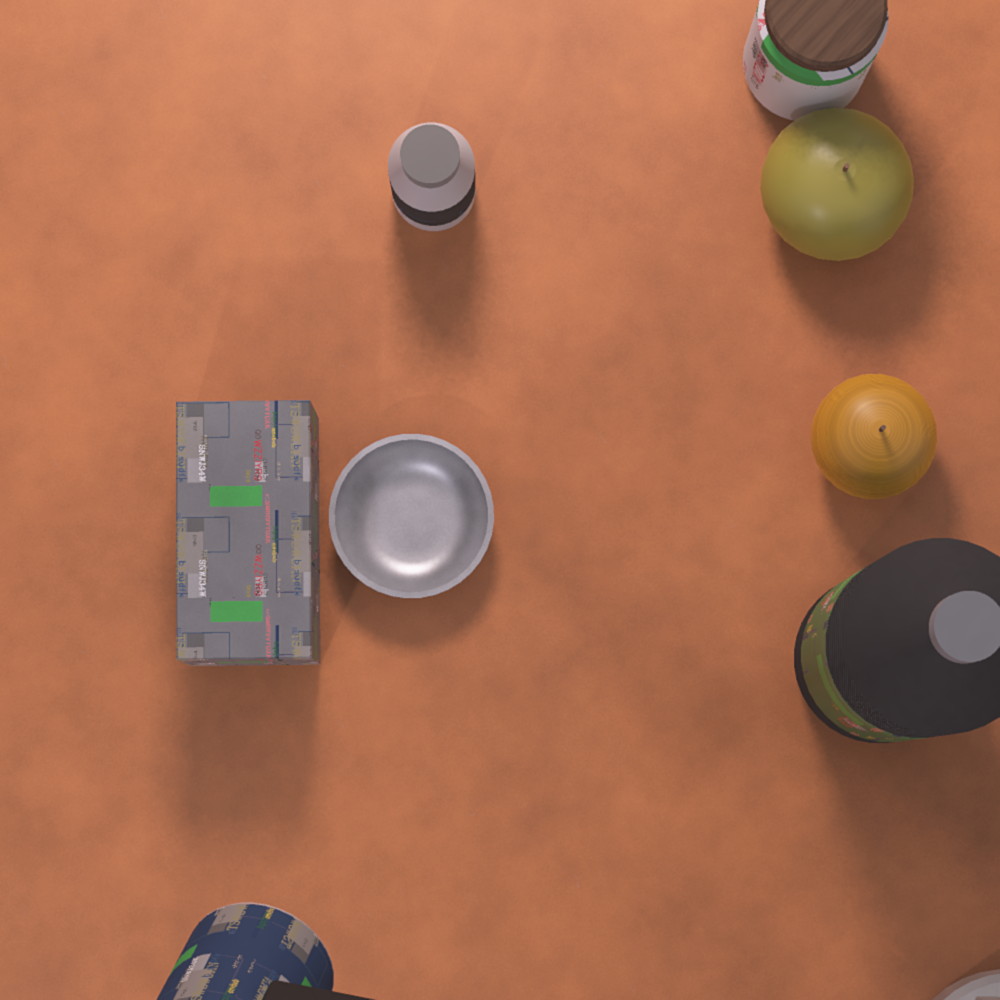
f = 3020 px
- depth to the bowl at (411, 515): 1.58 meters
- the spot at (687, 853) z distance from camera: 1.57 meters
- the bottle at (906, 645) depth from viewpoint: 1.31 meters
- Distance (the box at (247, 533), the bottle at (906, 645)): 0.37 meters
- the spot at (188, 953) camera range: 1.27 meters
- the bowl at (411, 515) ↔ the spot at (188, 953) distance: 0.37 meters
- sensor-to-box at (247, 533) distance: 1.51 meters
